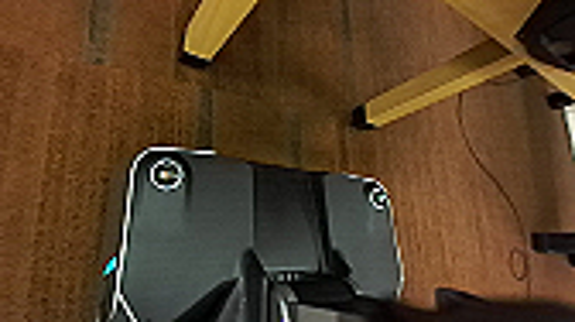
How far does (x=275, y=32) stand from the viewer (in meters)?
1.146

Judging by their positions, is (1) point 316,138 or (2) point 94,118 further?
(1) point 316,138

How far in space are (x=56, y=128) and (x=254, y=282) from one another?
584 mm

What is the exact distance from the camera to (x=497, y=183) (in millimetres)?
1829

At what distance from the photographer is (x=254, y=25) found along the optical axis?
1.102m

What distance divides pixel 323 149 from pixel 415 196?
0.549m

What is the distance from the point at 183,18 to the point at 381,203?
0.792 m

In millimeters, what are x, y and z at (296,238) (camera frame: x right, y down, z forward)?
(19, 167, 674)

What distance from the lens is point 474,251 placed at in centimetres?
155.6

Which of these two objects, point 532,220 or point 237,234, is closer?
point 237,234

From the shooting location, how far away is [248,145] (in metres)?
0.976

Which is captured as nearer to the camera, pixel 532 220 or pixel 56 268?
pixel 56 268

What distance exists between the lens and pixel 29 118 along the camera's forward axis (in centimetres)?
69.8

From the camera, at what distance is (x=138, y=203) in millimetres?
518

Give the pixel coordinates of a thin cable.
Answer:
[501, 190]

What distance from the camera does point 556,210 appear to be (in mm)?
2185

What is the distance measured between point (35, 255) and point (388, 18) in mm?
1656

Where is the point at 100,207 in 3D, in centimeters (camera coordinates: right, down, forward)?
(-43.5, 10.8, 72.7)
